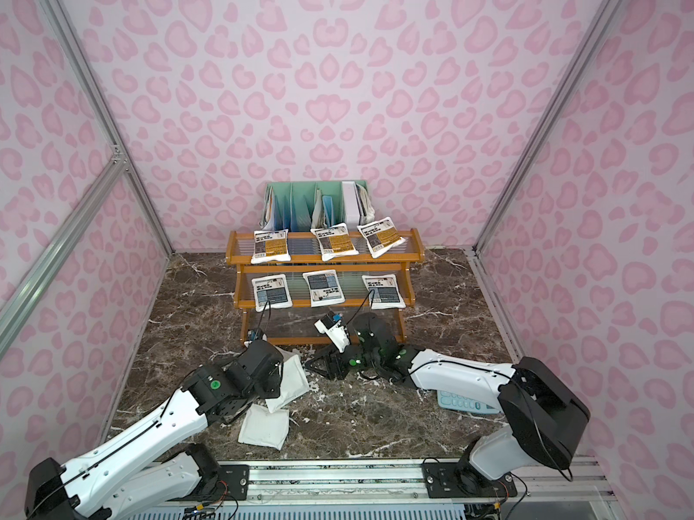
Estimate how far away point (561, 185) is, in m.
0.880
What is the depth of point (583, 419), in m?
0.462
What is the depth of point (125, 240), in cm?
101.3
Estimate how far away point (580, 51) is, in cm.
76.8
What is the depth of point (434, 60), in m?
0.810
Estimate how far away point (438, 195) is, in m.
1.101
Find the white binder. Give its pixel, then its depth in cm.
(349, 191), 103.8 cm
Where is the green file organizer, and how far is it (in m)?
(299, 205), 1.106 m
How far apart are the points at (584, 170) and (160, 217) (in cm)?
126.6
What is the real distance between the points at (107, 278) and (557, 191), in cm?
127.9
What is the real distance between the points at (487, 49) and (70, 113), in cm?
101.4
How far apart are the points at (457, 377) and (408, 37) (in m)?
0.780
